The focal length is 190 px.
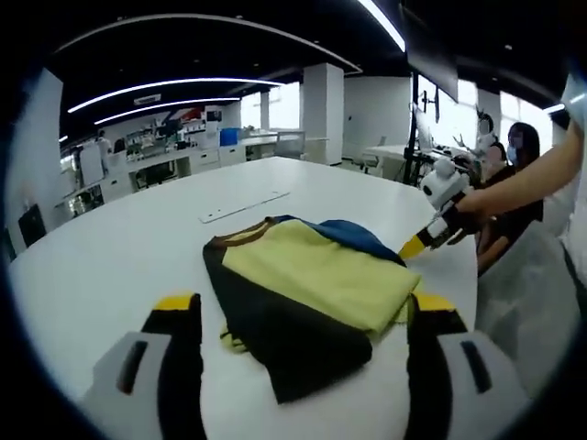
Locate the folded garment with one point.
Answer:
(306, 302)

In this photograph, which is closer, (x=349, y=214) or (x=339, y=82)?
(x=349, y=214)

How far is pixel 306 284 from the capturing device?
265mm

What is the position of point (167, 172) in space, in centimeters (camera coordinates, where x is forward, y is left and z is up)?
(254.2, 220.7, 70.1)

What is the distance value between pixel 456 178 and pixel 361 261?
225mm

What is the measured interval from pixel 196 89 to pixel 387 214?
7.188 m

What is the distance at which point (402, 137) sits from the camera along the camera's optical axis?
433.4 centimetres

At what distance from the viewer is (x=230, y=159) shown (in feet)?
7.744

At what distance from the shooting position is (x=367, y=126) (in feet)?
15.856

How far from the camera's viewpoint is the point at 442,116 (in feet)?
10.581

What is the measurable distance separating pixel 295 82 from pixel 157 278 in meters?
6.682

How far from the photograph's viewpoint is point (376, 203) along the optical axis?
1.869 ft

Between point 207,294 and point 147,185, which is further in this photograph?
point 147,185

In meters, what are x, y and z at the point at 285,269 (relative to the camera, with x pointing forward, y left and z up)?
(0.295, 0.026, -0.085)

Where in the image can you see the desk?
(110, 265)

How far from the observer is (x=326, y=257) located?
0.330m

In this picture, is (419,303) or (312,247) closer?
(419,303)

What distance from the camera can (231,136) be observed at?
7.937 feet

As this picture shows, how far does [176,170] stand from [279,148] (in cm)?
167.4
